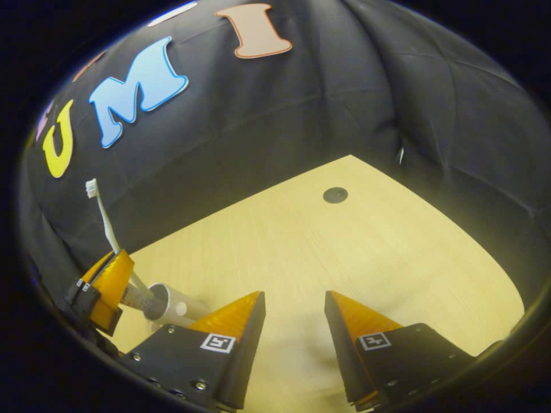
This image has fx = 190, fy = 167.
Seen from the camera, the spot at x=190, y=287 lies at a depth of 0.317 meters.
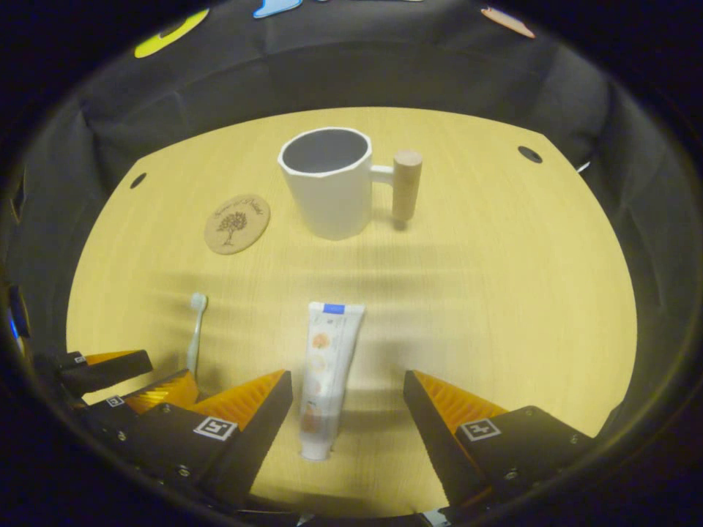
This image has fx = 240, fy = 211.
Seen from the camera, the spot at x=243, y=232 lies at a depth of 0.252 meters.
